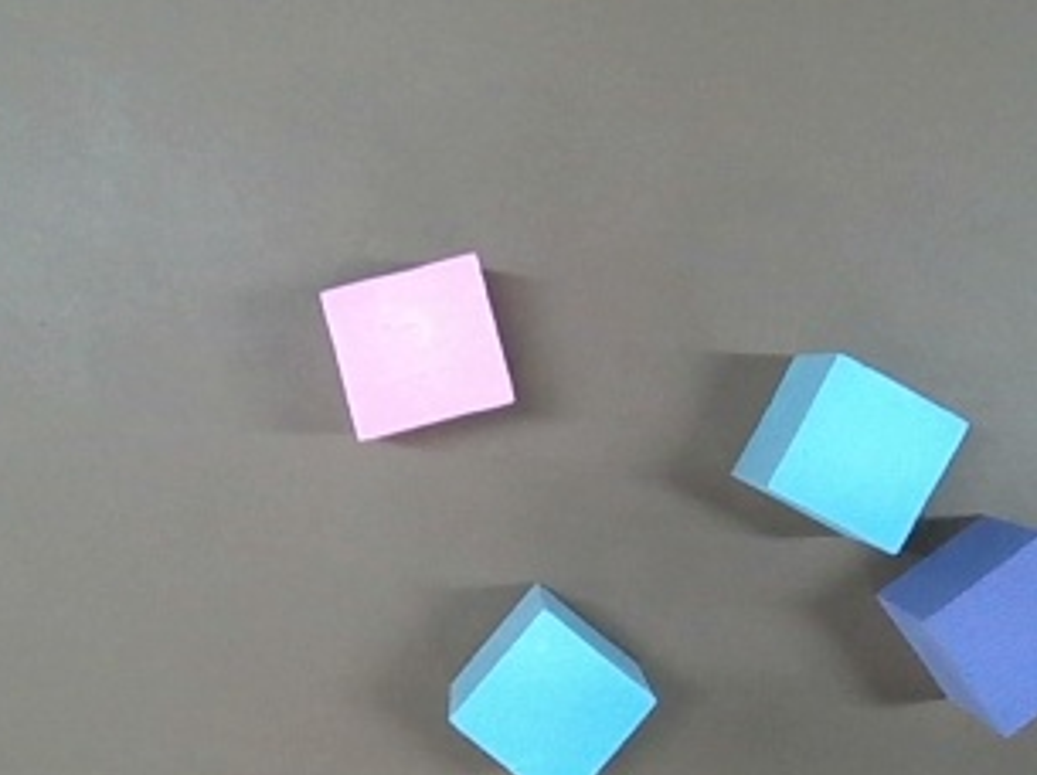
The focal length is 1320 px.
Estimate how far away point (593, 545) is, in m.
0.582
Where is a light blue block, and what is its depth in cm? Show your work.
Pixel: (848, 446)
Edge pixels: (814, 519), (889, 378)
Size in the image = sqrt((889 - 814)^2 + (519 - 378)^2) = 160 px
Physical size: about 6.2 cm
Depth = focal length * physical size / size in the image = 1320 * 6.2 / 160 = 51.1 cm
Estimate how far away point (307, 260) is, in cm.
56.7
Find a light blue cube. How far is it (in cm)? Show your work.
Pixel: (549, 698)
Edge pixels: (500, 760), (600, 636)
Size in the image = sqrt((600 - 500)^2 + (760 - 636)^2) = 159 px
Physical size: about 6.4 cm
Depth = focal length * physical size / size in the image = 1320 * 6.4 / 159 = 53.1 cm
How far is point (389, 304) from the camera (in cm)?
51.1
